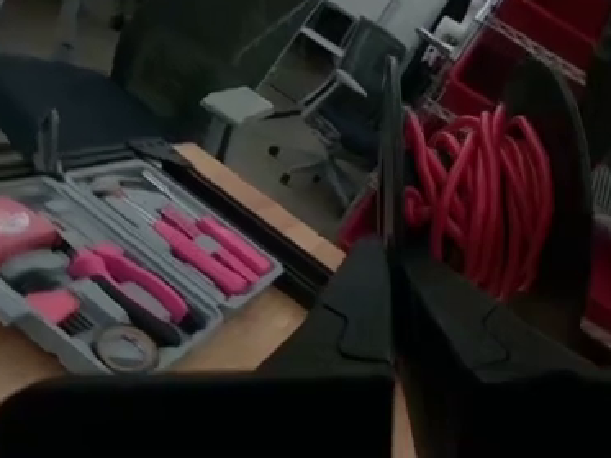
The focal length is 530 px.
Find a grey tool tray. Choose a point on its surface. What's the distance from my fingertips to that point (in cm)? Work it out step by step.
Where the fingertips would meet: pixel (395, 262), depth: about 11.0 cm
Grey tool tray: pixel (151, 198), depth: about 53.7 cm
Forward = object depth - fingertip depth = 53.7 - 11.0 = 42.7 cm
Right of the fingertips: about -20.7 cm
Down from the fingertips: about 1.1 cm
Total distance = sqrt(forward^2 + right^2 + down^2) = sqrt(42.7^2 + (-20.7)^2 + 1.1^2) = 47.5 cm
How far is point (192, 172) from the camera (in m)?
0.637
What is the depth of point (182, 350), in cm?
37.6
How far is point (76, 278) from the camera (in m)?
0.388
